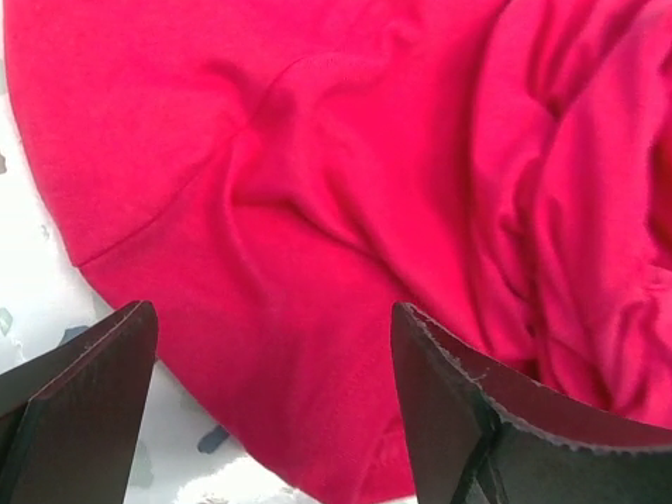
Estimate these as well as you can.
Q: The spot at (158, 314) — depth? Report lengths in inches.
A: 6.6 in
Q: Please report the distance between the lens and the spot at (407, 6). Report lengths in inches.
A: 8.0 in
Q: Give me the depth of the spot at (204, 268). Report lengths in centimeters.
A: 17.4 cm
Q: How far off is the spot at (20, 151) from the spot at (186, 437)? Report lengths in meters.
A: 0.106 m
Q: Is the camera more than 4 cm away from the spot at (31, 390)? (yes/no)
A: yes
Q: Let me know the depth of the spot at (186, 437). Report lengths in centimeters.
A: 17.7 cm
